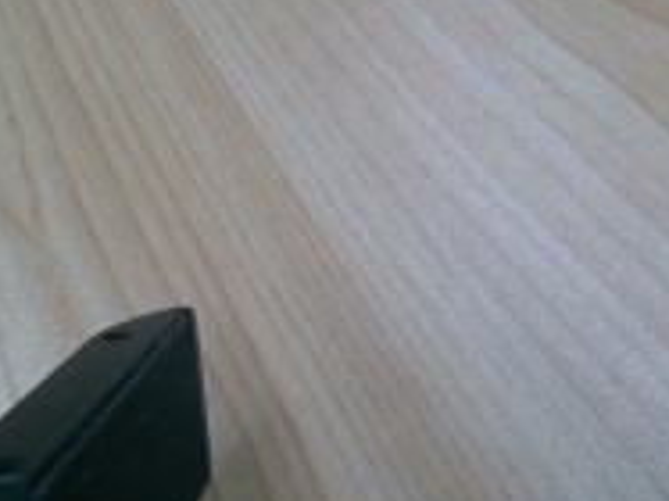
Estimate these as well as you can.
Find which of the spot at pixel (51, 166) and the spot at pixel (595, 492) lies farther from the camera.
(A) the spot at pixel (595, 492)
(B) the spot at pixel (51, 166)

B

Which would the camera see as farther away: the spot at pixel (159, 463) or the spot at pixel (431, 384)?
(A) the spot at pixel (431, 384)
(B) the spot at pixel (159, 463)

A

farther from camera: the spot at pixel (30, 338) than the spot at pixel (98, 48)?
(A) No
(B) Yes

A

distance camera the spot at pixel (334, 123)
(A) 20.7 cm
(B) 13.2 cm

B

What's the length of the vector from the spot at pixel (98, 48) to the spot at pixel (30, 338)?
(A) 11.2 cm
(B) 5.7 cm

B

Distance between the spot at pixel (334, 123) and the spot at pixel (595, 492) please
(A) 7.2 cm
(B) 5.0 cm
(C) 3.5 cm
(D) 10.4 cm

A

